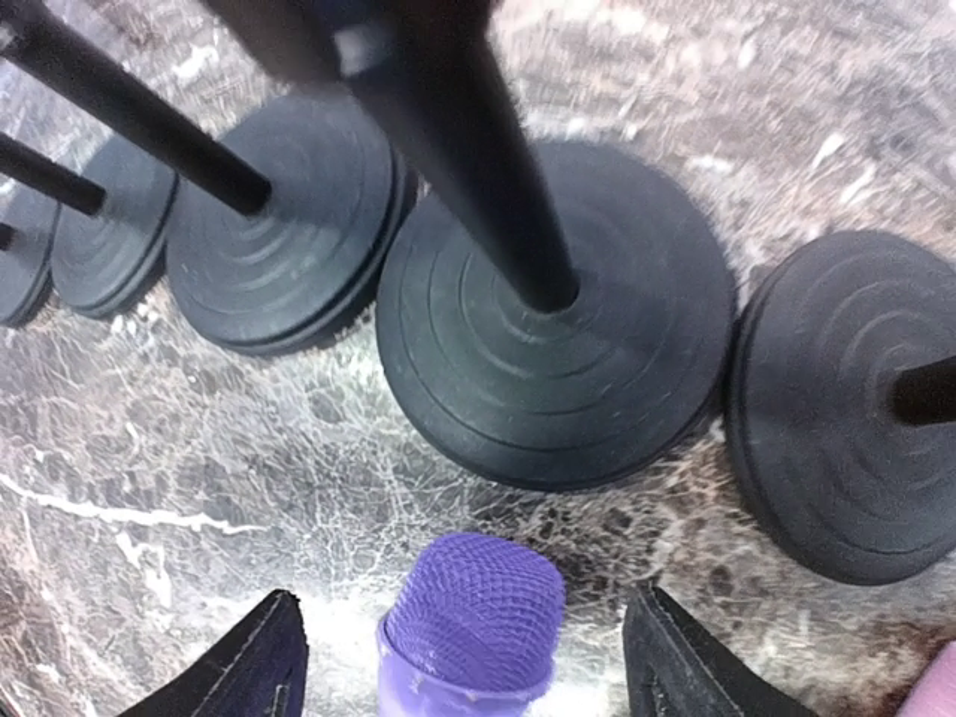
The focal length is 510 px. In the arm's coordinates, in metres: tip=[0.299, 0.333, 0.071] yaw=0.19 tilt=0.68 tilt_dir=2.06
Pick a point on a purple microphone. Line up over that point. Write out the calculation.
Purple microphone: pixel (469, 631)
Going straight down, the gripper lands at: (485, 595)
Error right in the image ~ -0.003 m
Error up in the image ~ -0.009 m
Image right, in the arm's axes = (cos(yaw), sin(yaw)) = (cos(0.19), sin(0.19)) = (0.982, 0.189)
Image up, in the arm's axes = (-sin(yaw), cos(yaw)) = (-0.189, 0.982)
Move = error right * image right + error up * image up = -0.003 * (0.982, 0.189) + (-0.009) * (-0.189, 0.982) = (-0.001, -0.009) m
New position = tip + move = (0.299, 0.333) + (-0.001, -0.009) = (0.298, 0.324) m
Length of the move = sqrt((-0.001)**2 + (-0.009)**2) = 0.009 m
Lined up before the move (within 0.02 m)? 0.009 < 0.02, so yes
